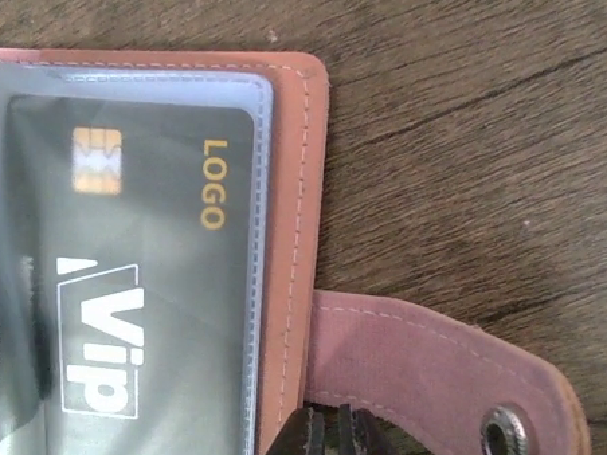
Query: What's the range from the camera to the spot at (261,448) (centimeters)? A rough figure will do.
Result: roughly 9 centimeters
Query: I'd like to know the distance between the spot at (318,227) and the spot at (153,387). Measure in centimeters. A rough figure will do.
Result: roughly 4 centimeters
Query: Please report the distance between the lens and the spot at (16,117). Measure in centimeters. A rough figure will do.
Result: roughly 10 centimeters
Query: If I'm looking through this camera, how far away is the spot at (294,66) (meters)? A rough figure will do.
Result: roughly 0.09 meters
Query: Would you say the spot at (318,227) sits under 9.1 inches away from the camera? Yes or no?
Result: yes
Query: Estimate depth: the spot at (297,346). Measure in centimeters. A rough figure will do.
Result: roughly 9 centimeters
